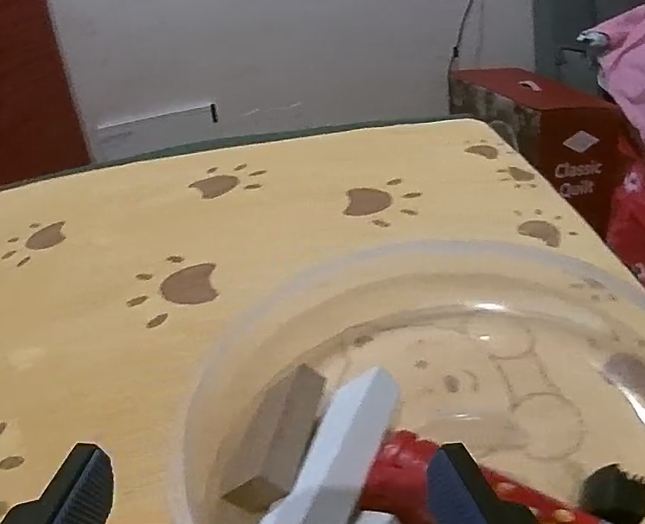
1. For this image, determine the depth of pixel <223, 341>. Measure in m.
0.222 m.
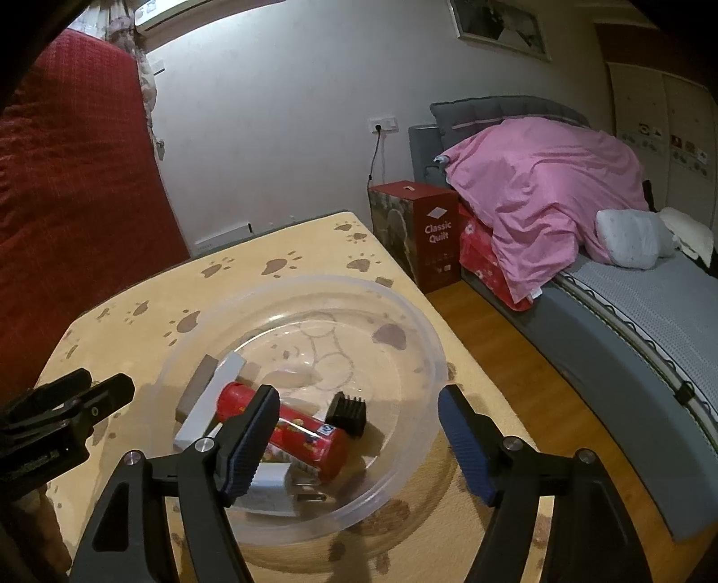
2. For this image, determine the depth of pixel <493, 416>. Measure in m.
0.160 m.
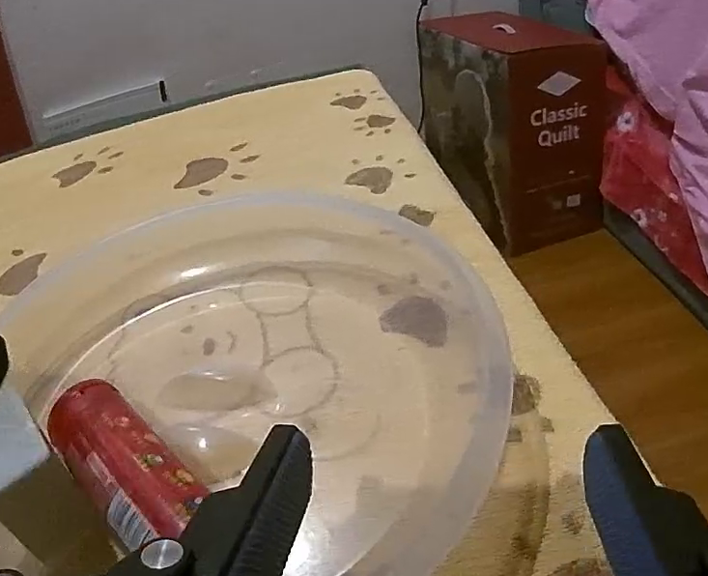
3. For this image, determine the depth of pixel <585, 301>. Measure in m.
1.266 m.
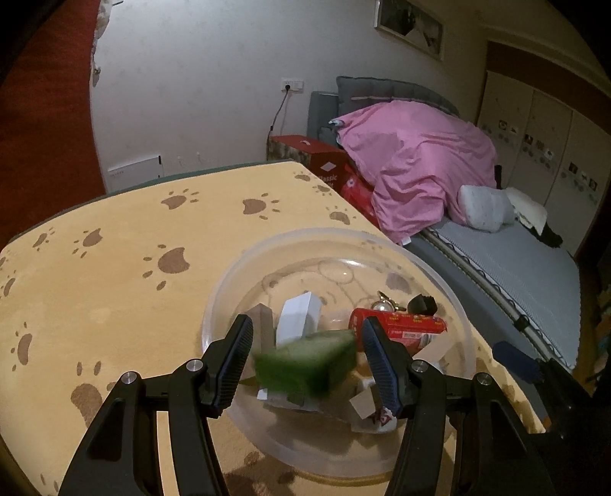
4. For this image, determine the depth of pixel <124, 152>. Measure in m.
1.070 m.
